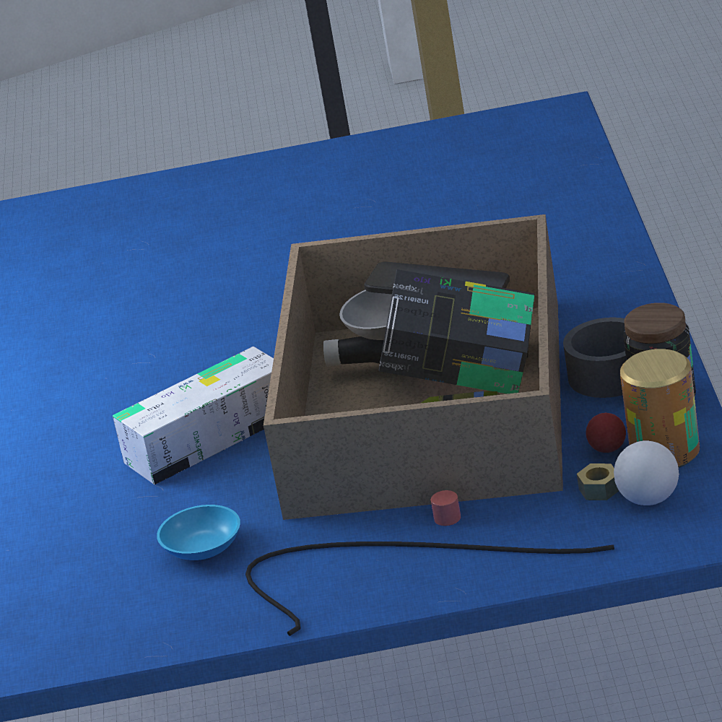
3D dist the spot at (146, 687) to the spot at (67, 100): 354 cm
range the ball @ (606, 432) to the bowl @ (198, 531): 45 cm
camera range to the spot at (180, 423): 292 cm
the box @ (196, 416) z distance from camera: 293 cm
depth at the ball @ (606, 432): 281 cm
